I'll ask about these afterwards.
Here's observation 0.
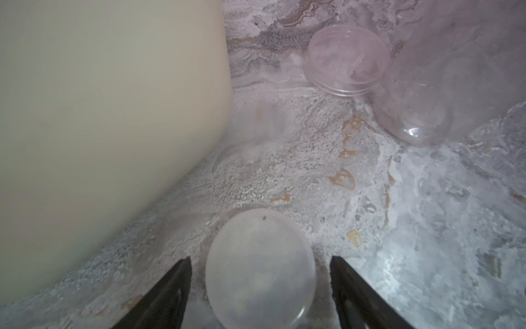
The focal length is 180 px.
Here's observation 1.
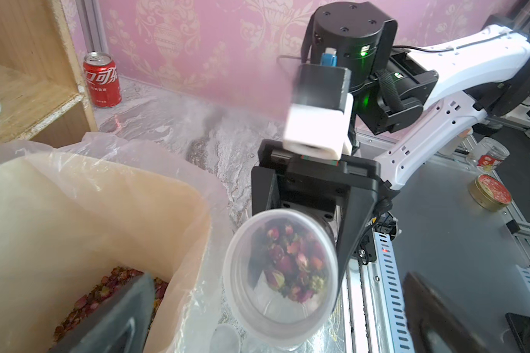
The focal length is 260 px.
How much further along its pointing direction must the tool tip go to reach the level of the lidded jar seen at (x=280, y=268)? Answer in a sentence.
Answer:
Moving straight along its axis, the tool tip reaches the level of the lidded jar seen at (x=280, y=268) after 2.5 centimeters.
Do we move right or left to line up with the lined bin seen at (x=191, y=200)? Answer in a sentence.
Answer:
Aligning the TCP with the lined bin seen at (x=191, y=200) requires a shift to the left.
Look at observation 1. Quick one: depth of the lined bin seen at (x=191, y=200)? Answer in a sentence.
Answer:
The lined bin seen at (x=191, y=200) has a depth from the camera of 26.3 centimeters.
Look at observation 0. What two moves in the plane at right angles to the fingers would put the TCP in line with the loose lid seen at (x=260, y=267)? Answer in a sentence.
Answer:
To line the gripper up with the loose lid seen at (x=260, y=267), it should move 0.0 centimeters to the left and 0.7 centimeters down.
